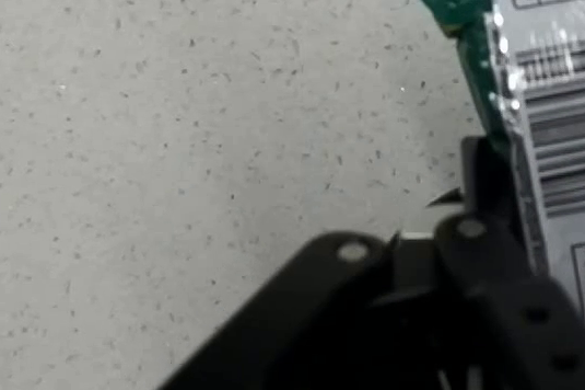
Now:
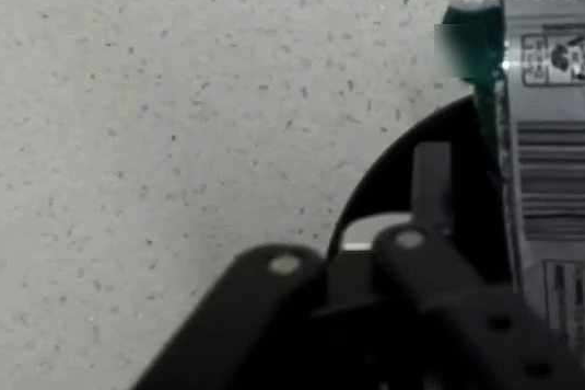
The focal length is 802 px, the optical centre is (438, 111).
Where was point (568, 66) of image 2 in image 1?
moved
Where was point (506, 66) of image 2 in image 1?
moved
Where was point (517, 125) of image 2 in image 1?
moved
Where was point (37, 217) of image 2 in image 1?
[121, 260]
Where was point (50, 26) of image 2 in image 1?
[129, 102]
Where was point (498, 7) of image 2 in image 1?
moved
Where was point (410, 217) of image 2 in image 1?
on the gripper
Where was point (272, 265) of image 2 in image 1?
on the gripper
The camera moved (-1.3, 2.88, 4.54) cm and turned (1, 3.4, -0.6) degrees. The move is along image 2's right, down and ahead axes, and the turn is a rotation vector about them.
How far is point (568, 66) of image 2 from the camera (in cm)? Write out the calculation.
In image 1: it moved, so can't triangulate
Depth ≈ 15.6 cm
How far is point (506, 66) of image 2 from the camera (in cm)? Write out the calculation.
In image 1: it moved, so can't triangulate
Depth ≈ 15.6 cm
